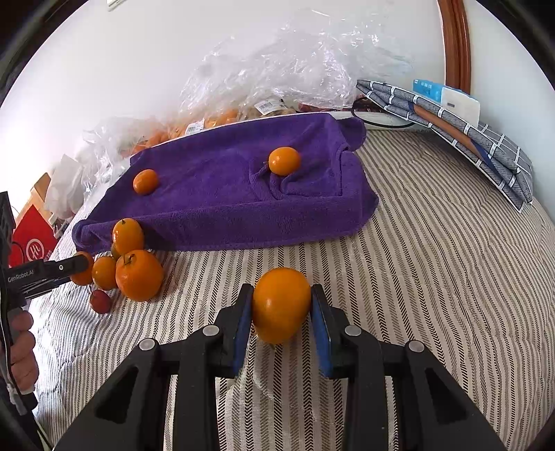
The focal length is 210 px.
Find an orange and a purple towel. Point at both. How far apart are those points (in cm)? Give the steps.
Orange: at (282, 296), depth: about 9.7 cm
Purple towel: at (218, 196), depth: about 21.6 cm
Offset in the image plane: about 9.7 cm
Depth offset = 21.6 - 9.7 = 11.9 cm
Distance = sqrt(offset in the image plane^2 + depth offset^2) = sqrt(9.7^2 + 11.9^2) = 15.4 cm
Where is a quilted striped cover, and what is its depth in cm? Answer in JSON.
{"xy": [446, 266], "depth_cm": 12.4}
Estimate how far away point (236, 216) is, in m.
0.148
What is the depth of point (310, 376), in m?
0.098
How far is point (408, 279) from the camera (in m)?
0.126
